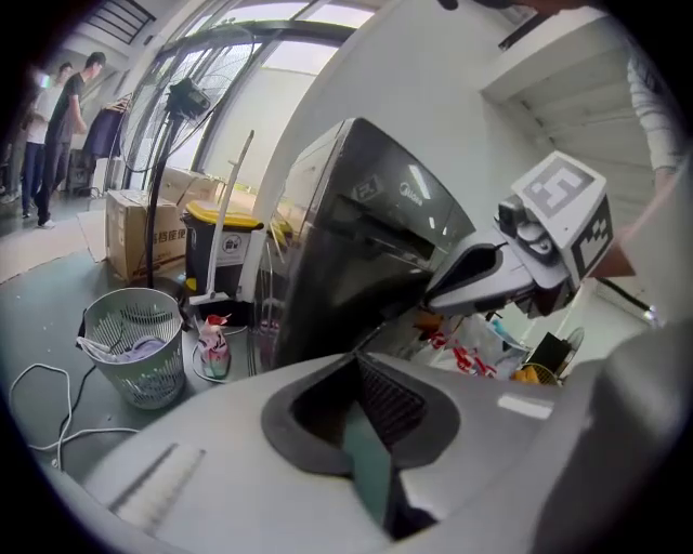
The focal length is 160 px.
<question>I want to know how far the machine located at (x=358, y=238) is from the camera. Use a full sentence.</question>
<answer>From the viewpoint of this photo, the machine located at (x=358, y=238) is 7.5 in away.</answer>
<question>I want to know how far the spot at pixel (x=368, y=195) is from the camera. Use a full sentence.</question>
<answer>From the viewpoint of this photo, the spot at pixel (x=368, y=195) is 6.8 in away.</answer>
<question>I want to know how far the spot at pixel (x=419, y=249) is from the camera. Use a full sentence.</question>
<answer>From the viewpoint of this photo, the spot at pixel (x=419, y=249) is 9.6 in away.</answer>
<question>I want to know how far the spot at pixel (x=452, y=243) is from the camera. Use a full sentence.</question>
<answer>From the viewpoint of this photo, the spot at pixel (x=452, y=243) is 11.1 in away.</answer>
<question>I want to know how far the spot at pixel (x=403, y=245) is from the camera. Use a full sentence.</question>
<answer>From the viewpoint of this photo, the spot at pixel (x=403, y=245) is 8.8 in away.</answer>
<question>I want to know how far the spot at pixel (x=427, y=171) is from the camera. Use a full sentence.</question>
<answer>From the viewpoint of this photo, the spot at pixel (x=427, y=171) is 7.5 in away.</answer>
